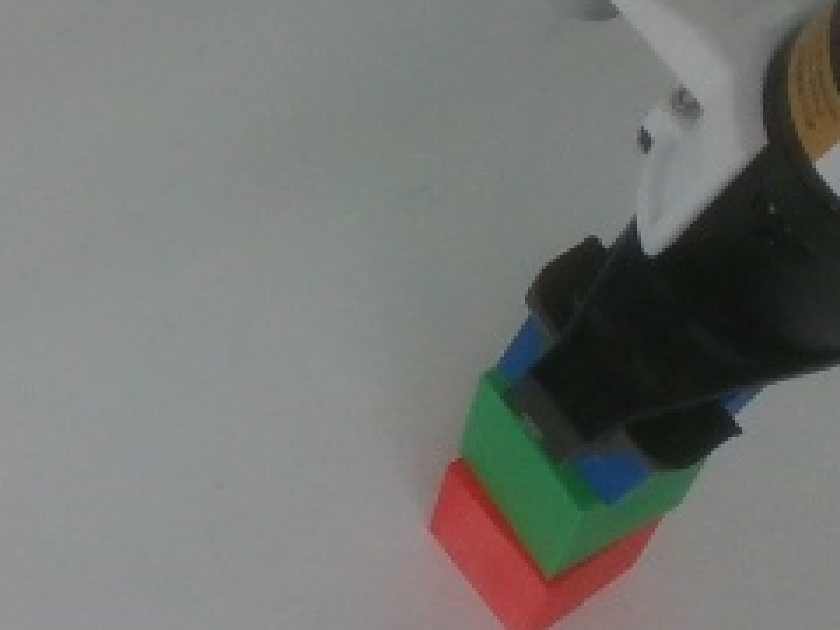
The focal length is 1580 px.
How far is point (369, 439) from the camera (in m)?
0.56
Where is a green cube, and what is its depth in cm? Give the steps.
Location: (561, 519)
Endpoints: (464, 447), (639, 529)
Size in pixels = sqrt((639 - 464)**2 + (529 - 447)**2) = 193 px
Physical size ~ 5.5 cm
Depth = focal length * physical size / size in pixels = 1580 * 5.5 / 193 = 45.0 cm
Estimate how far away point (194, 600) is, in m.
0.52
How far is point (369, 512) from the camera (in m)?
0.55
